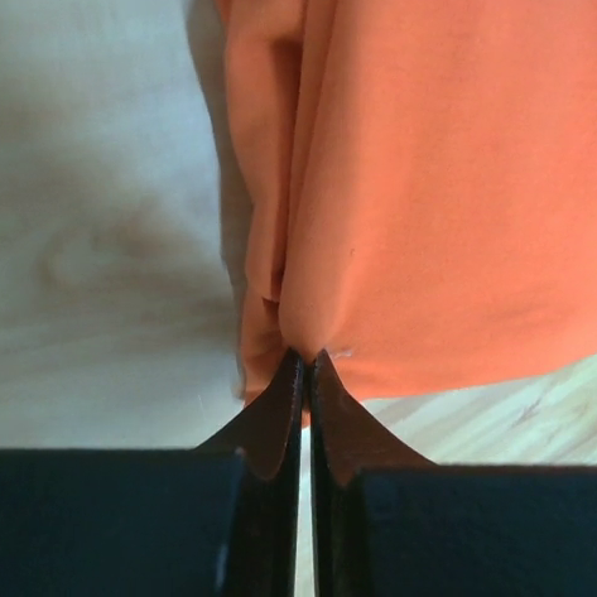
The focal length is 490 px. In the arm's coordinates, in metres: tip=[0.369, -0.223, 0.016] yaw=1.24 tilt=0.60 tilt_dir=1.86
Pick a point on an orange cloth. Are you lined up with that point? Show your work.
Orange cloth: pixel (466, 181)
Going straight down, the gripper lands at: (301, 359)
Offset right in the picture ≈ 0.054 m
Offset up in the picture ≈ 0.049 m
Picture right, in the arm's axes = (cos(yaw), sin(yaw)) = (cos(1.24), sin(1.24)) = (0.325, 0.946)
Picture up, in the arm's axes = (-sin(yaw), cos(yaw)) = (-0.946, 0.325)
Move = offset right * picture right + offset up * picture up = 0.054 * (0.325, 0.946) + 0.049 * (-0.946, 0.325) = (-0.029, 0.067) m
Goal = tip + move = (0.369, -0.223) + (-0.029, 0.067) = (0.340, -0.156) m
Length of the move = sqrt((-0.029)^2 + 0.067^2) = 0.073 m
Lined up (within 0.02 m)? 0.073 >= 0.02, so no
